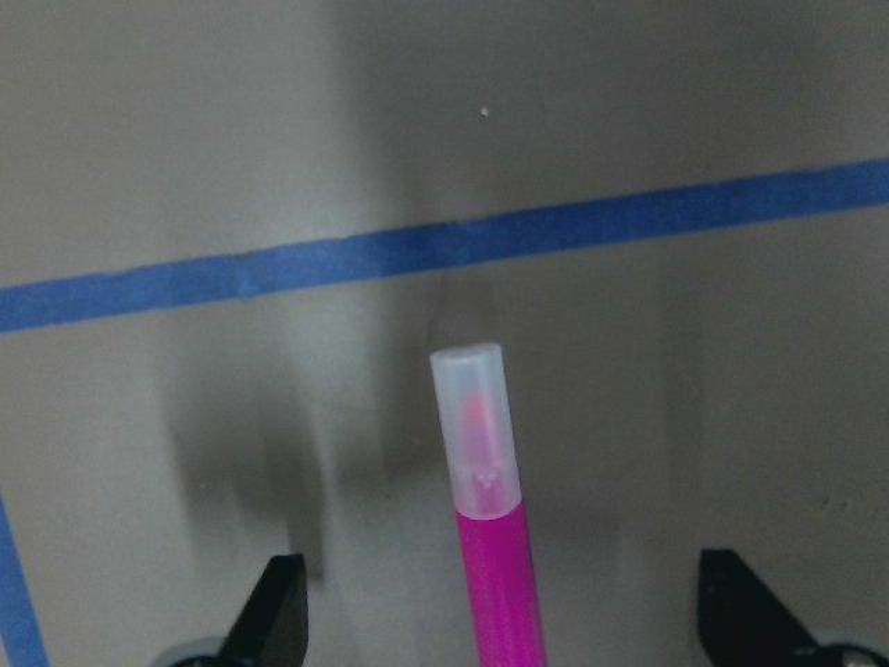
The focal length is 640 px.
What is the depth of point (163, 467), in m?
0.15
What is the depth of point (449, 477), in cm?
15.3
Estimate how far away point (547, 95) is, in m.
0.13
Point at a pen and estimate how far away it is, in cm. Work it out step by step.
Location: (467, 374)
Opposite edges: (456, 513), (523, 503)
Apparent span = sqrt((523 - 456)**2 + (513 - 503)**2) = 68 px
Actual span ~ 1.6 cm
Depth = focal length * actual span / apparent span = 640 * 1.6 / 68 = 15.1 cm
